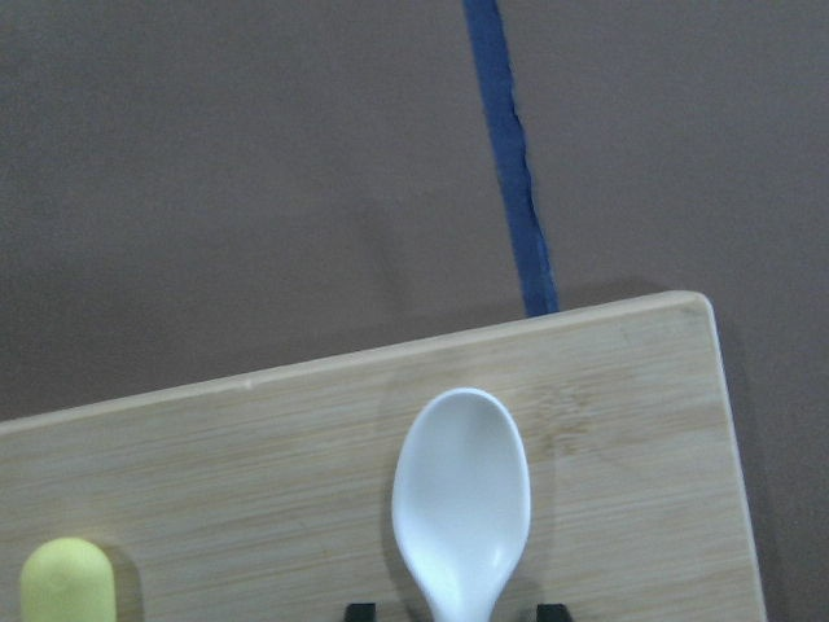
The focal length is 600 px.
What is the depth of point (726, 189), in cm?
16.8
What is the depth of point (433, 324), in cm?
16.8
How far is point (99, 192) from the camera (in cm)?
16.7
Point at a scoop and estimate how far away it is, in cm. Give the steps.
Position in the image: (461, 478)
Endpoints: (391, 504), (530, 504)
Span in the image = 530 − 391 = 139 px
True span ≈ 3.4 cm
Depth = focal length × true span ÷ span in the image = 600 × 3.4 ÷ 139 = 14.7 cm
